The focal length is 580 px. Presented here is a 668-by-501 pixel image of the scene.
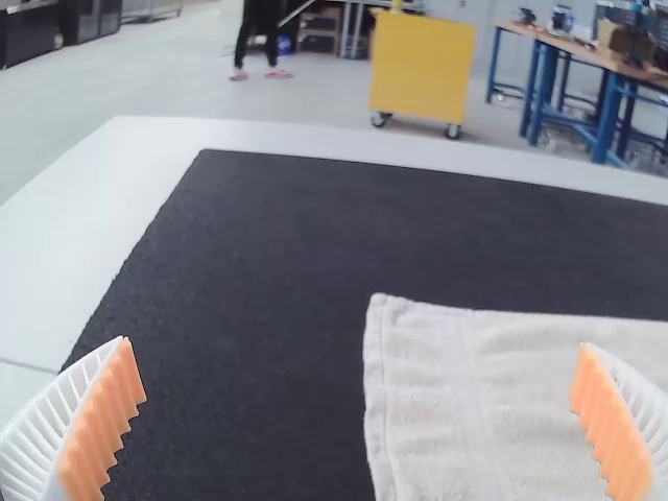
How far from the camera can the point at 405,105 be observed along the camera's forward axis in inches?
151.24

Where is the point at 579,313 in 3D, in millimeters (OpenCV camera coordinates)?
(224, 54, 548)

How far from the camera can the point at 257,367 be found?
0.420 metres

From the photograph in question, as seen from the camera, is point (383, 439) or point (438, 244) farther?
point (438, 244)

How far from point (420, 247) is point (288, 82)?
4.652 metres

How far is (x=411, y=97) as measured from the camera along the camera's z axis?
3.808m

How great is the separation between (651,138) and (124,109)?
164.69 inches

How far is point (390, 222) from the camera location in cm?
68.9

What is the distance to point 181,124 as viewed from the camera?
101.5 cm

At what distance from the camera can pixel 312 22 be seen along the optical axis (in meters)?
6.690

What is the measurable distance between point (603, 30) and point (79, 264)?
10.734 feet

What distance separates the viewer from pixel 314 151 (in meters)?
0.917

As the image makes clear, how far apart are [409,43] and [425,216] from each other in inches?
127.87

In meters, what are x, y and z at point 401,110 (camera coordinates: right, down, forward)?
(0.285, -1.039, 3.859)

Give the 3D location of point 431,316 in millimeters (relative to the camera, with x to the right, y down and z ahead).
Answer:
(64, 50, 512)

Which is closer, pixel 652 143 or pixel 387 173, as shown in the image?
pixel 387 173

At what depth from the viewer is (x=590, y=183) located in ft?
3.188

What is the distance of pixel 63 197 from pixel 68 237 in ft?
0.424

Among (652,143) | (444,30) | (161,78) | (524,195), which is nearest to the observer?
(524,195)

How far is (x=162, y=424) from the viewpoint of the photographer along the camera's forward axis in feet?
1.149

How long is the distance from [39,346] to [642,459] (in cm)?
44.3

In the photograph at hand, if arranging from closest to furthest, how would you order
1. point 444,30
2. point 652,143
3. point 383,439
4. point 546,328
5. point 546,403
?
point 383,439, point 546,403, point 546,328, point 444,30, point 652,143
